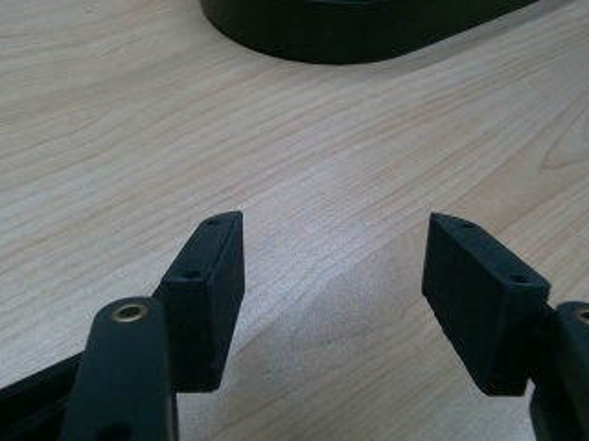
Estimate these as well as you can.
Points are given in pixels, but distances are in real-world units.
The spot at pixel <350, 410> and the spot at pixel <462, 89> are 16 centimetres apart.
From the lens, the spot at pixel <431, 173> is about 16 centimetres away.
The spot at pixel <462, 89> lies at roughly 19 centimetres from the camera.
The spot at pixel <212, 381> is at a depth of 8 centimetres.
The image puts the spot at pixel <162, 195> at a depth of 15 centimetres.
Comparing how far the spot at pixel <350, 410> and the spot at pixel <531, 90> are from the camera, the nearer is the spot at pixel <350, 410>.
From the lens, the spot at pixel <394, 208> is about 15 centimetres away.
